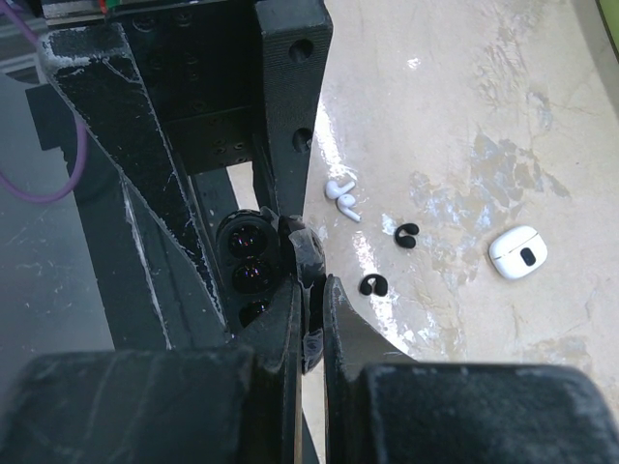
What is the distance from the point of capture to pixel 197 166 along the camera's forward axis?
0.179 metres

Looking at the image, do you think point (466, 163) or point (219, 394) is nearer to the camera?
point (219, 394)

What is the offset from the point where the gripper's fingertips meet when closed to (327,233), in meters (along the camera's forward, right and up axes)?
(0.237, 0.012, 0.022)

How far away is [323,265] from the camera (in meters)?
0.140

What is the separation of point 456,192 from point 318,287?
30.5cm

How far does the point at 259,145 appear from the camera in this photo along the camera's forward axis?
149 millimetres

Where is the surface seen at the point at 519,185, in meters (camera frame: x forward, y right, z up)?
(0.401, 0.215, 0.056)

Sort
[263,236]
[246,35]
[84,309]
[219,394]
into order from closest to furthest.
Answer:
[219,394]
[246,35]
[263,236]
[84,309]

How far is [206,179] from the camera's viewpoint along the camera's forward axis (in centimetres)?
38.9

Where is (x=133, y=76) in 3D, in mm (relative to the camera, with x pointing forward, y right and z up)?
(100, -48, 43)

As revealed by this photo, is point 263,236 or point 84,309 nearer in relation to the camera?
point 263,236

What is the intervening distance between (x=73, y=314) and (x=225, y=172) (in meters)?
0.199

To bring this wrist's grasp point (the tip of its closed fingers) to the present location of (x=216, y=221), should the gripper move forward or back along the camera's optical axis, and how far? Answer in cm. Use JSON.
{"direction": "forward", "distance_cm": 23.8}

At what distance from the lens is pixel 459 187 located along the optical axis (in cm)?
39.8

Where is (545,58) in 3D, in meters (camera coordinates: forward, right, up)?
(0.417, 0.253, 0.199)

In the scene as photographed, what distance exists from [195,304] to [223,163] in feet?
0.730

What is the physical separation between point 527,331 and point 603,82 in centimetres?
28.8

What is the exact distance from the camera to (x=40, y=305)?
35.9cm

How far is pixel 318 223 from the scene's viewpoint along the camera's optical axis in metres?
0.387

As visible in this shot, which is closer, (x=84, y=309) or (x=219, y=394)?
(x=219, y=394)

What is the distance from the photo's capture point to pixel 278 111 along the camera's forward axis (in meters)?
0.125

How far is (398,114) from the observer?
402 millimetres

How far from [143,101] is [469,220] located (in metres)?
0.356

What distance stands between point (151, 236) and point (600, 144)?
1.585 ft

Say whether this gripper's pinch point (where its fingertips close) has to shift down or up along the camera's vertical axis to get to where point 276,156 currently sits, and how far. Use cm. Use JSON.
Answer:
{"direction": "up", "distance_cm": 4.7}

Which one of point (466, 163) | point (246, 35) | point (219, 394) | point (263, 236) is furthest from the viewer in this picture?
point (466, 163)

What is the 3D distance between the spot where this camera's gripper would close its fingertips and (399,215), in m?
0.260
